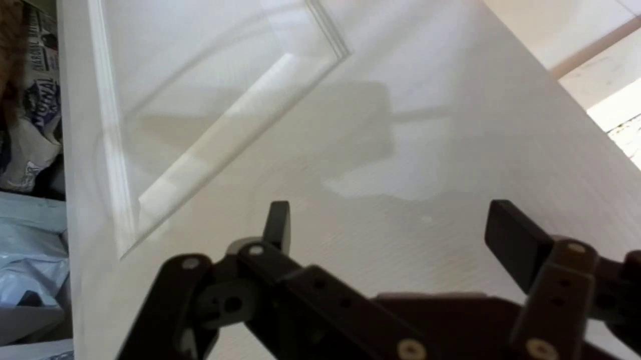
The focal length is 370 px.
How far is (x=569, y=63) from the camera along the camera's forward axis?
334 millimetres

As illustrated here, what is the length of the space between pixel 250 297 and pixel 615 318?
114 millimetres

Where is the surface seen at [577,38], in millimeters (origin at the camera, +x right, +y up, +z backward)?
(230, 129, -332)

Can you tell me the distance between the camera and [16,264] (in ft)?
2.471

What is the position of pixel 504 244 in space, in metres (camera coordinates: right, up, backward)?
(0.073, -0.026, -0.147)

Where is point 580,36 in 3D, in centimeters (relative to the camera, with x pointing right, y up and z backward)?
(23.3, 13.0, -33.1)

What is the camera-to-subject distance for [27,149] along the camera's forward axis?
754 millimetres

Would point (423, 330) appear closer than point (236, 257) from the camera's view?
Yes

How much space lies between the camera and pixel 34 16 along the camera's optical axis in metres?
0.818

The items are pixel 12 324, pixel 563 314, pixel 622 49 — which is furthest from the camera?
pixel 12 324

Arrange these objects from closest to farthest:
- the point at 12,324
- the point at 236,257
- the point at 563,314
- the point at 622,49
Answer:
the point at 563,314 → the point at 236,257 → the point at 622,49 → the point at 12,324

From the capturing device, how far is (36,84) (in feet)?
2.504

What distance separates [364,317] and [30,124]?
2.881 feet

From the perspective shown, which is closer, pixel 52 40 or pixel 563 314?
pixel 563 314

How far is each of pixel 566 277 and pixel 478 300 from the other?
0.023m

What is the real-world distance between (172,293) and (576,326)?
0.093 m

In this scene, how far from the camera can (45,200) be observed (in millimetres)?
827

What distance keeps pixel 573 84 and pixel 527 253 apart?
277 mm

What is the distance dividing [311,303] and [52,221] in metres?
0.984

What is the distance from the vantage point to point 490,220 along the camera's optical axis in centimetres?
15.9

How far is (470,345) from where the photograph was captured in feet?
0.266

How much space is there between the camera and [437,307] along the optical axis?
0.304 ft

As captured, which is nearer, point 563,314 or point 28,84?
point 563,314
